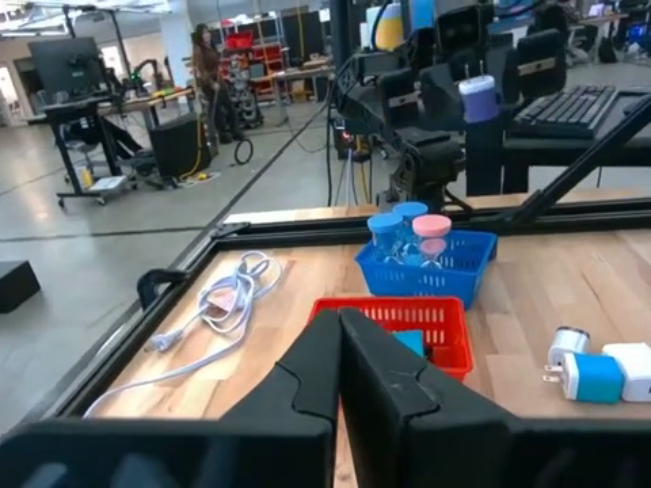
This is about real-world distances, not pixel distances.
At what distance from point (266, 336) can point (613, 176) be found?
2.415ft

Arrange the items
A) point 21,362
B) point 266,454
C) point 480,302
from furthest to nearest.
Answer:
point 21,362 → point 480,302 → point 266,454

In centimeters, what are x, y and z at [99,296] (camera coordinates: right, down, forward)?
(-130.3, 30.1, 244.3)

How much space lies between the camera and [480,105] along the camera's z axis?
1.400 ft

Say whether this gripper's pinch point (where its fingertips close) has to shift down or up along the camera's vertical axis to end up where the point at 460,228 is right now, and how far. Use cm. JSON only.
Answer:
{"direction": "up", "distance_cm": 4.4}

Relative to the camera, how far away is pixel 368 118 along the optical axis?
0.791m

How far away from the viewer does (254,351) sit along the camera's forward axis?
50.1cm

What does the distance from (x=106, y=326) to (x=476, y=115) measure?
2197 millimetres

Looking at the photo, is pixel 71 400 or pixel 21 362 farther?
pixel 21 362

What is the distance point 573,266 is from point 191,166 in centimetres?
429.2

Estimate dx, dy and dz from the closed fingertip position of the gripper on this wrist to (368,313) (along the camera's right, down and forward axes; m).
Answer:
(0.041, 0.054, 0.363)

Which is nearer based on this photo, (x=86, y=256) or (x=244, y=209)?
(x=86, y=256)

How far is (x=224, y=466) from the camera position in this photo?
3.5 cm

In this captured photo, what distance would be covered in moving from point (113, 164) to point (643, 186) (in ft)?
14.662

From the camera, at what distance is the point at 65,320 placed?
2.245 m

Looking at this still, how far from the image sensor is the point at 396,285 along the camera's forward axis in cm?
54.7

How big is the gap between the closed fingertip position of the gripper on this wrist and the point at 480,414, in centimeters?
5.4

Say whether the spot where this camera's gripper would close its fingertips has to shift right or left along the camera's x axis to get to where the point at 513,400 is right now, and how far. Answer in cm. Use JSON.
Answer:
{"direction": "right", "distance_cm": 16.1}

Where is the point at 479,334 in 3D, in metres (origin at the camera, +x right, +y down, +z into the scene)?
(0.165, 0.097, 0.482)

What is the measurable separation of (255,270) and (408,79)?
32.3cm

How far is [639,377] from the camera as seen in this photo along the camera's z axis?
0.368 metres

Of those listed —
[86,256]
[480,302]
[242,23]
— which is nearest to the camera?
[480,302]

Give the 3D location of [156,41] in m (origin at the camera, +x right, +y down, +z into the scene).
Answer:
(-1.921, -2.302, 4.865)

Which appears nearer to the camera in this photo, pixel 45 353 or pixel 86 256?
pixel 45 353

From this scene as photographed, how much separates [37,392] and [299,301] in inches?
68.71

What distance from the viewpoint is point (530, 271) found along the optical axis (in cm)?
57.9

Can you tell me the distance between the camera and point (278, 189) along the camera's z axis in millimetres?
3703
